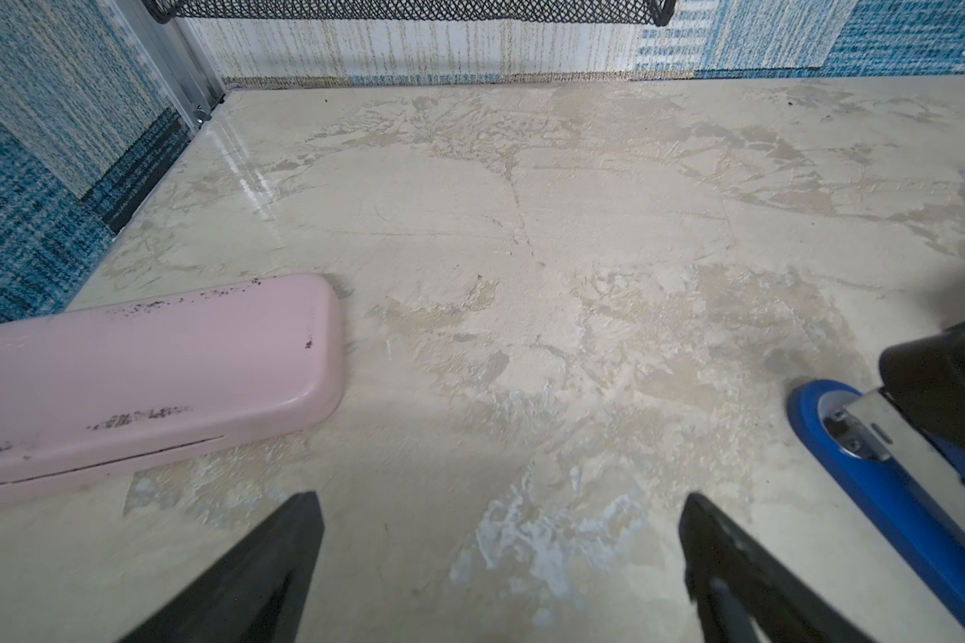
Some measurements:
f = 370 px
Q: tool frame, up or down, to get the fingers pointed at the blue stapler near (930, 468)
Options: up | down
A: down
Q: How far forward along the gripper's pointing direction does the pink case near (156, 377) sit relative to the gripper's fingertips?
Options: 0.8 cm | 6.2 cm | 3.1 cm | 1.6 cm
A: 6.2 cm
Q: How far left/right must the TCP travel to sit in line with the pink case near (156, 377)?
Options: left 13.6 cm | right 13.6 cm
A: left 13.6 cm
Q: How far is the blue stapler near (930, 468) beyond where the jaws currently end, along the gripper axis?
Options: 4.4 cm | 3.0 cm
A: 3.0 cm
